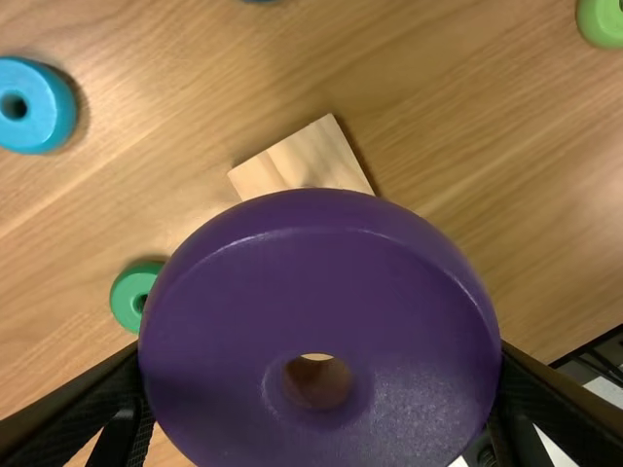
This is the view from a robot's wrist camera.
- Could you estimate how far the surface at 420,237 is from the camera (inches)?
- about 2.9 inches
- What's the range from the camera to the surface at 425,420 (inches)?
- about 3.2 inches
- How far away does the surface at 440,370 sit from the point where this was shot (inches)?
- about 3.0 inches
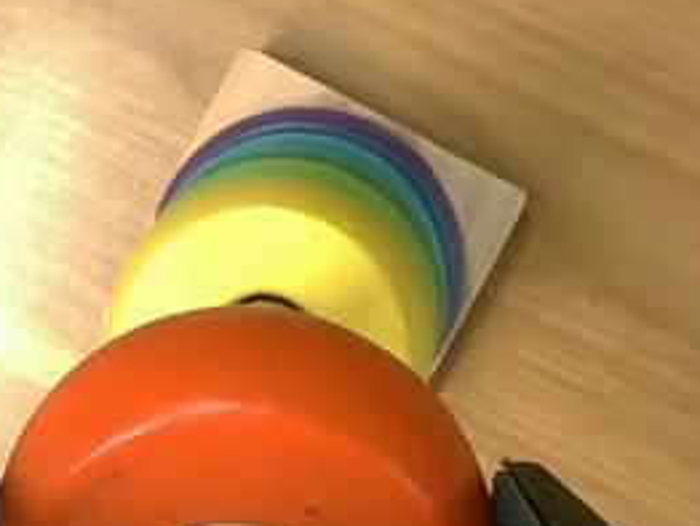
- Could you estimate how far the surface at 669,465 is from the camera (inches)?
- about 11.7 inches
- What's the range from the camera to the surface at 116,116 (inches)?
- about 11.3 inches
- How far away does the surface at 12,209 sit from the point where this was shot (inches)?
- about 11.5 inches
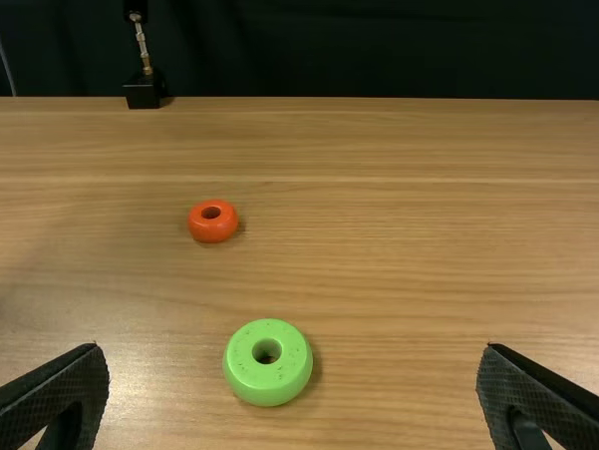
- Could you estimate how far the surface at 221,263 is from the camera (inches)?
- about 12.3 inches
- What's the range from the camera to the surface at 451,179 (inches)?
- about 16.2 inches
- How far away does the surface at 118,63 sit from the point where this was shot (inches)?
- about 26.0 inches
